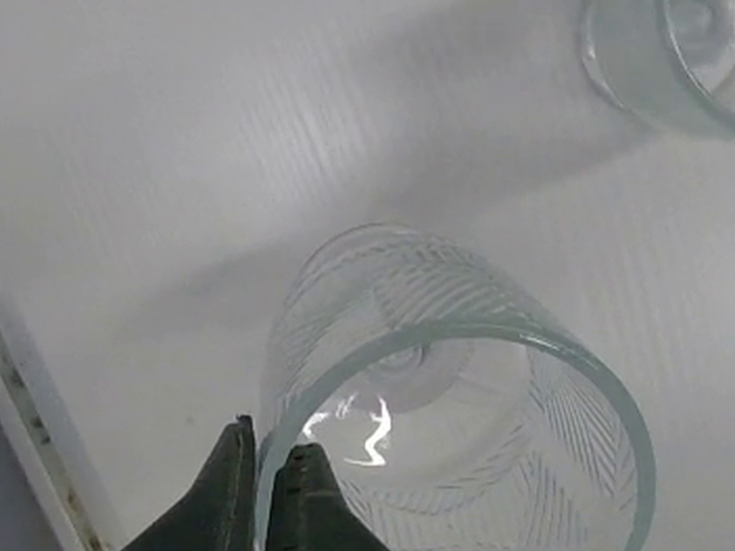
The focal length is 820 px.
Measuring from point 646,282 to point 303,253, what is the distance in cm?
12.5

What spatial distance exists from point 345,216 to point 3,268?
0.135 m

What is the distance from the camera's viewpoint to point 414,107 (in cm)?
29.3

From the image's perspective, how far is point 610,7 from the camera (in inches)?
10.13

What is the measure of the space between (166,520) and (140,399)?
9.06 inches

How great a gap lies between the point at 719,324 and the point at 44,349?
0.842 ft

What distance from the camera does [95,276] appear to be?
1.011ft

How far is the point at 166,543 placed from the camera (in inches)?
3.59

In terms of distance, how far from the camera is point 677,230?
298 mm

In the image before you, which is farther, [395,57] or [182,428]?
[182,428]

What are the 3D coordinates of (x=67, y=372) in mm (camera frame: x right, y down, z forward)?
(-119, 38, 316)

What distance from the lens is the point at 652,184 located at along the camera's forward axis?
0.295m

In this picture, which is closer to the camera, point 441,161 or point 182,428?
point 441,161

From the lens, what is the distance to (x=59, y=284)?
1.015ft

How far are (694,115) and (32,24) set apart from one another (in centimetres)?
22.1

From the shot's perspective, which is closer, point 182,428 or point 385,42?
point 385,42

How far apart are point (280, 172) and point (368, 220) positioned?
0.036m

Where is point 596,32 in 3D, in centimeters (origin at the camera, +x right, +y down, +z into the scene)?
(7.4, -7.8, 27.7)

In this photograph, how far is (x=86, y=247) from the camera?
12.05 inches

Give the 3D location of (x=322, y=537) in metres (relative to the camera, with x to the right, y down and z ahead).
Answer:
(-0.005, 0.031, 0.093)

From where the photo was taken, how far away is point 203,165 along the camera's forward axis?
299 millimetres
